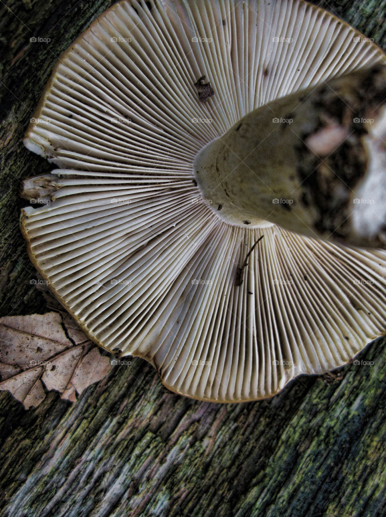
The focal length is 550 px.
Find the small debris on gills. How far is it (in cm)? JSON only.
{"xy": [243, 267], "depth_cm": 12.6}
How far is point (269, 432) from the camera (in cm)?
14.4
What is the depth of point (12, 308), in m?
0.128
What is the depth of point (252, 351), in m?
0.128
